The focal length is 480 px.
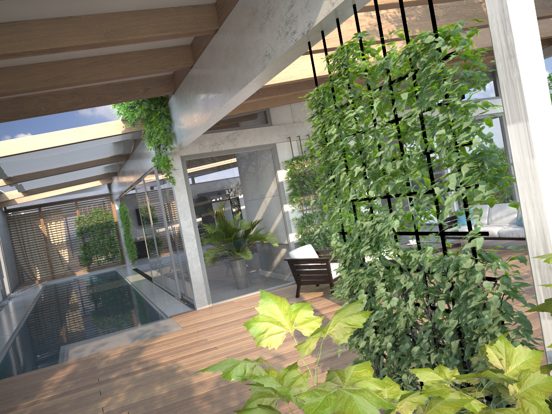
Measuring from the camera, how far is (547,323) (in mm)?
1945

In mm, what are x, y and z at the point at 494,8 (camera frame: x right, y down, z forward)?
(871, -792, 1906)

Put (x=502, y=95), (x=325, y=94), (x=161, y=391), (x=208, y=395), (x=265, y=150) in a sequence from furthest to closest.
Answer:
(x=265, y=150) > (x=161, y=391) > (x=208, y=395) > (x=325, y=94) > (x=502, y=95)

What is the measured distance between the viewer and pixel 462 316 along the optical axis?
2393mm

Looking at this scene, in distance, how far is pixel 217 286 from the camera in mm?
8409

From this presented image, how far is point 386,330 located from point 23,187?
14.7 meters

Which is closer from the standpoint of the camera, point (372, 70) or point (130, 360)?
point (372, 70)

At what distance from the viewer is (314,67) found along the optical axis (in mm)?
3384

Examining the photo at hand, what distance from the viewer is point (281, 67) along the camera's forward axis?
394 centimetres

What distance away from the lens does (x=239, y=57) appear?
14.3ft

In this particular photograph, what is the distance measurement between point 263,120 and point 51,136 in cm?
386

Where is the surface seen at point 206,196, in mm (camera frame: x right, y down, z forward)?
(-1220, -185, 8418)

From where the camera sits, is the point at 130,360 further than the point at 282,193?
No

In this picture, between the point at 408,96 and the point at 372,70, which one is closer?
the point at 408,96

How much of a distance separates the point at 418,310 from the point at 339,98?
1431 millimetres

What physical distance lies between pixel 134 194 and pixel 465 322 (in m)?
21.6

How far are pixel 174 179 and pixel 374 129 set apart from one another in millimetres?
5532

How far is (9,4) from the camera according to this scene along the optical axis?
377cm

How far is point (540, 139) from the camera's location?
1.86 meters

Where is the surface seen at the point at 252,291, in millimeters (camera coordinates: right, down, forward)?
(-434, 1536, 8651)

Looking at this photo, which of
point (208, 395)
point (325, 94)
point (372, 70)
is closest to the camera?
point (372, 70)

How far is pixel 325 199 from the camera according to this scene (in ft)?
11.5

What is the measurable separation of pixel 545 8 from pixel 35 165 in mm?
10556
